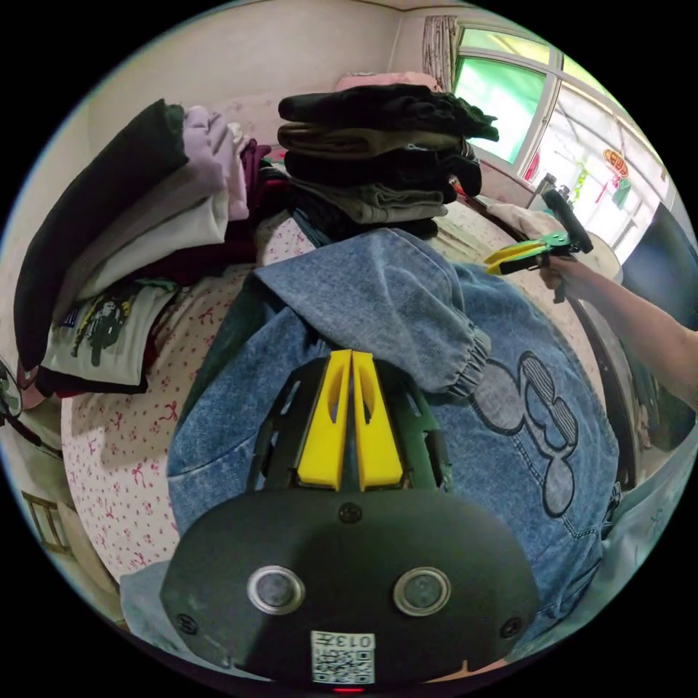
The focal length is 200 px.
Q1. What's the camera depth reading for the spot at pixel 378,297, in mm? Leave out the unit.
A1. 195

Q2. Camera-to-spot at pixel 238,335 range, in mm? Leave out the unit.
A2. 214

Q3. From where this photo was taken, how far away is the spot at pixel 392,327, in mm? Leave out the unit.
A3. 190

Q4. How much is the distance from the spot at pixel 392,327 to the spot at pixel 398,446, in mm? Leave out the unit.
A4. 136

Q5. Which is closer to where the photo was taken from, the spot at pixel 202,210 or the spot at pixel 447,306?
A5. spot at pixel 202,210

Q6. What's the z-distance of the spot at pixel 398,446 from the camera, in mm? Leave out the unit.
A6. 70

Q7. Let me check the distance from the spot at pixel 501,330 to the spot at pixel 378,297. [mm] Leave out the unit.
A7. 208

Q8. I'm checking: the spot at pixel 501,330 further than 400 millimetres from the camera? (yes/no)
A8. no

